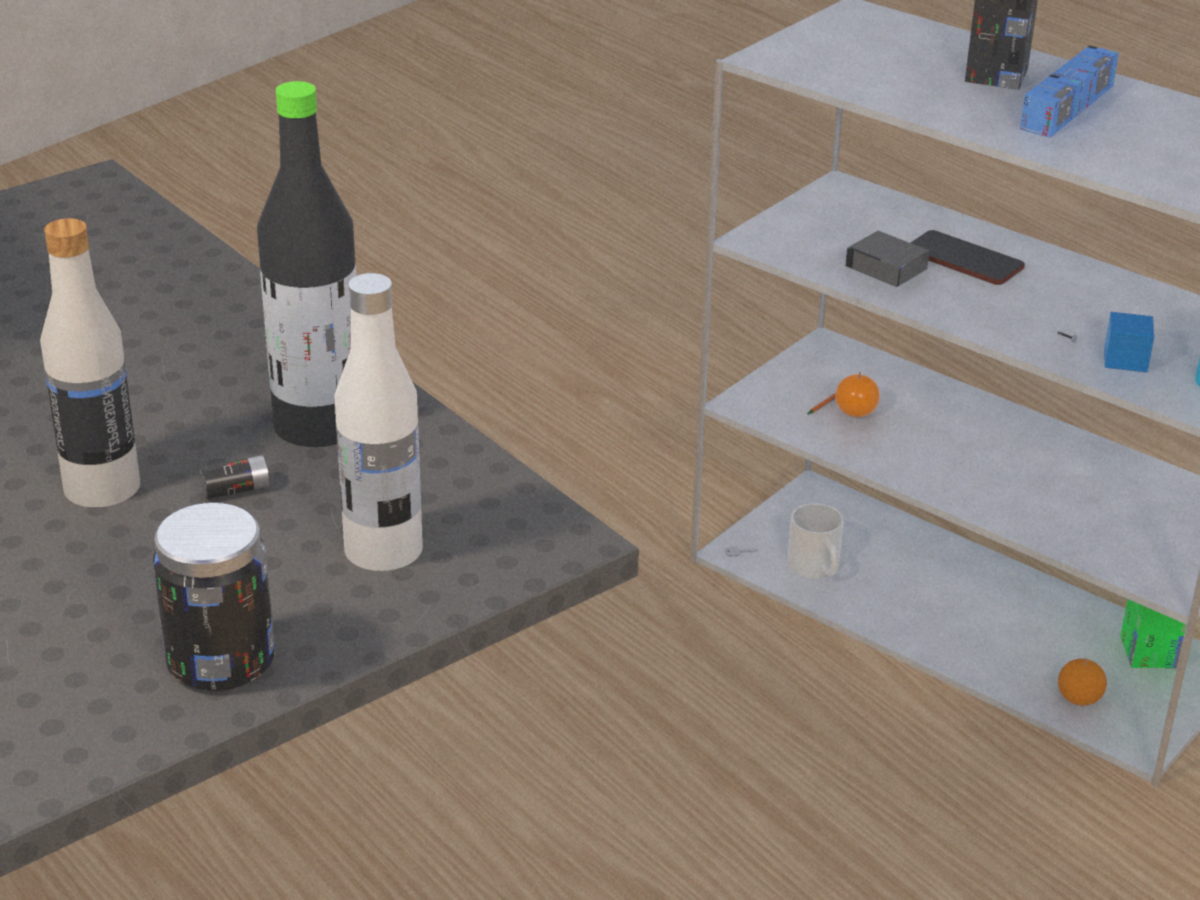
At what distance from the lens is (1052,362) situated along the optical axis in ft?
8.291

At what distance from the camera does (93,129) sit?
432.7cm

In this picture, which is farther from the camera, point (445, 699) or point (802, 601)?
point (802, 601)

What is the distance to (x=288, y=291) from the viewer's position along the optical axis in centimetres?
160.0

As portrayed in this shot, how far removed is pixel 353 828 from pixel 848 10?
4.212 ft

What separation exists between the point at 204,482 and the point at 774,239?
1.347 m

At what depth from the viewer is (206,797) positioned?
8.624 ft

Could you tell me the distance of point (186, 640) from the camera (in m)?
1.391

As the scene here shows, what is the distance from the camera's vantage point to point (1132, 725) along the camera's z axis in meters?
2.761

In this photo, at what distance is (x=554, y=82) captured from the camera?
4.579 metres

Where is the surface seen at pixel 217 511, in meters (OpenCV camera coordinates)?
(-0.264, 0.042, 1.403)

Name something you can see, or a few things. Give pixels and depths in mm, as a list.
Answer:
- bottle (86, 377): 1538 mm
- battery (234, 477): 1605 mm

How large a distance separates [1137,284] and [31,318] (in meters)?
1.501

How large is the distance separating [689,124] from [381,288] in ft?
10.002

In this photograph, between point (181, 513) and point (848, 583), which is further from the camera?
point (848, 583)

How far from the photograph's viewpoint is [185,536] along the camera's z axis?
1.378 meters

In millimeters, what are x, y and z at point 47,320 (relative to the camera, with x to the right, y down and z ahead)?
(-417, -98, 1532)

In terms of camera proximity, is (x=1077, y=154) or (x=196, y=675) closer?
(x=196, y=675)
